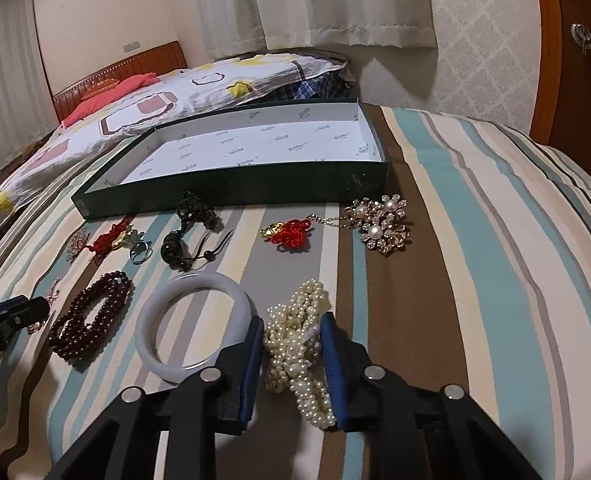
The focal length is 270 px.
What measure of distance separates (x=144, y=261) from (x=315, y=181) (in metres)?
0.14

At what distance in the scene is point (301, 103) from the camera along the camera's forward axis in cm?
34.2

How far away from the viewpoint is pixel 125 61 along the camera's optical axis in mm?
1756

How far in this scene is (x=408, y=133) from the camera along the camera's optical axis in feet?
0.99

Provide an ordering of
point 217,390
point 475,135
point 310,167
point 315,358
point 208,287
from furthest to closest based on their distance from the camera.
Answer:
point 475,135 → point 310,167 → point 208,287 → point 315,358 → point 217,390

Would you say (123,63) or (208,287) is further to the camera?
(123,63)

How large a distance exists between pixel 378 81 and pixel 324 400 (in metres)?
1.05

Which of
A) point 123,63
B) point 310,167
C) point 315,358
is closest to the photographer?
point 315,358

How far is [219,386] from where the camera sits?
67mm

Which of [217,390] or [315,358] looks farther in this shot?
[315,358]

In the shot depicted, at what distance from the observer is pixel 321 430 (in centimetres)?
8.9

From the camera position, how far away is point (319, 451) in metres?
0.08

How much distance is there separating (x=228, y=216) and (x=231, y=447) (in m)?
0.16

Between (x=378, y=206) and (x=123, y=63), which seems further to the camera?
(x=123, y=63)

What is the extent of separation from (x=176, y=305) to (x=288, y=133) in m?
0.26

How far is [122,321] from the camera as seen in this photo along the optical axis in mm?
140

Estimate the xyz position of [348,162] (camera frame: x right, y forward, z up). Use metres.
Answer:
(0.037, 0.178, 0.054)

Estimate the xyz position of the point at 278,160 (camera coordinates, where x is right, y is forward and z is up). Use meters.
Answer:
(-0.018, 0.268, 0.083)

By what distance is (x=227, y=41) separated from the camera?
1179 mm

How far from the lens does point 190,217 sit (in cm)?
20.6

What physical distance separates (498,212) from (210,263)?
0.772 ft

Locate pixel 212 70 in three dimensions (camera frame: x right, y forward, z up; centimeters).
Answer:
(-33.8, 91.0, 71.6)

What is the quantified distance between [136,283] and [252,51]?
1.48m
